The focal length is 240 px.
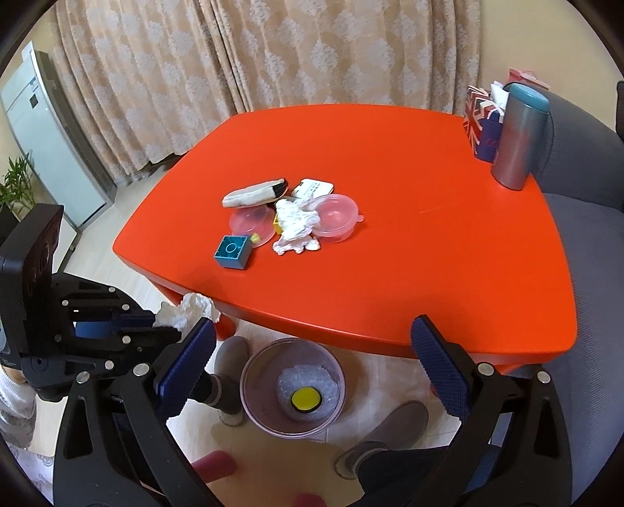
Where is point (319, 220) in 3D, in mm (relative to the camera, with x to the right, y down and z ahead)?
(7, -32, 240)

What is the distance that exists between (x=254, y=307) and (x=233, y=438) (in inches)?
22.50

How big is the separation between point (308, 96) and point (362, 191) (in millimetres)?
1108

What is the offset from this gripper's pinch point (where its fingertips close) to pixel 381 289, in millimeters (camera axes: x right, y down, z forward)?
(64, -2, 88)

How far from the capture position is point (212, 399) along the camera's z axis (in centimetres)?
45.1

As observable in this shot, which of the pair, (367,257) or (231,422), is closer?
(367,257)

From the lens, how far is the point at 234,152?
43.8 centimetres

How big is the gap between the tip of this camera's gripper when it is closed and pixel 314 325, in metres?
0.084

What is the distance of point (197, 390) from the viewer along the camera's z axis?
0.404m

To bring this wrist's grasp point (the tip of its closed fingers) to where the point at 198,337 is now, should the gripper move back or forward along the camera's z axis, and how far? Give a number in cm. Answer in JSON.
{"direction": "back", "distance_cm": 4.0}

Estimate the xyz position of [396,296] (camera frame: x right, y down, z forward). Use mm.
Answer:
(79, 40, 210)

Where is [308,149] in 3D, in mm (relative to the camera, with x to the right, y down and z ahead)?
(-6, -178, 389)

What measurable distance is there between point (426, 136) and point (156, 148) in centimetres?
170.1

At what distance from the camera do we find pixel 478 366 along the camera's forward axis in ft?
0.210

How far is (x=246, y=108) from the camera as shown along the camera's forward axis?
3.604ft

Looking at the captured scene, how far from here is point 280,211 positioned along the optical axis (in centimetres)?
24.4

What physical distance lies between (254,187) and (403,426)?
601 millimetres

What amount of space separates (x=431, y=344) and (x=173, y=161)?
6.835ft

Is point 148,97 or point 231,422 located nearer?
point 231,422

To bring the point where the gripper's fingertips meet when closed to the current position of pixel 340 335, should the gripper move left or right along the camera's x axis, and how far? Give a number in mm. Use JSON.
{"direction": "right", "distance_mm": 24}

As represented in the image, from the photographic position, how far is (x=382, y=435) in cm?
42.8

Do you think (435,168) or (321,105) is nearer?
(435,168)

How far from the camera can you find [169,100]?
1047 millimetres

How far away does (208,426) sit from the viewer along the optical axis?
0.528 meters

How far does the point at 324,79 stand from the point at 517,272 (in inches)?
47.26

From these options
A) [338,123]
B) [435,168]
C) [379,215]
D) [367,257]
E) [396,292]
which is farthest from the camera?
[338,123]

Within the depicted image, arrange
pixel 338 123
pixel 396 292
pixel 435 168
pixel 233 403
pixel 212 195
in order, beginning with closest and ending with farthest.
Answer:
pixel 396 292, pixel 435 168, pixel 212 195, pixel 338 123, pixel 233 403
